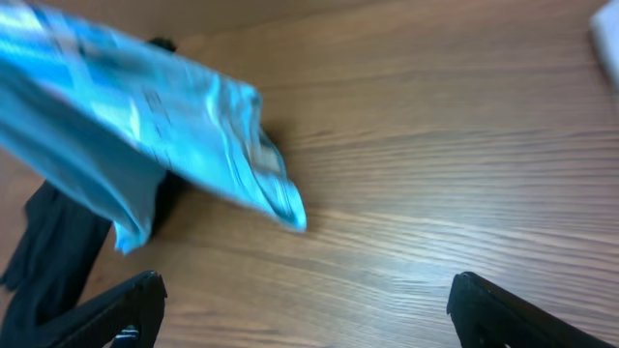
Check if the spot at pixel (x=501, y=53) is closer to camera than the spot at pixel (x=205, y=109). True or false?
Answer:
false
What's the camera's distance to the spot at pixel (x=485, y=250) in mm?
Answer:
342 mm
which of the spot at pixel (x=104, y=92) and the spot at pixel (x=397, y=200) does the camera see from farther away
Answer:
the spot at pixel (x=397, y=200)
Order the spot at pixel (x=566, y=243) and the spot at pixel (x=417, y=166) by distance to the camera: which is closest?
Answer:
the spot at pixel (x=566, y=243)
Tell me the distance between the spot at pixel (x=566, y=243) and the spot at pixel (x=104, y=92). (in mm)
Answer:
480 mm
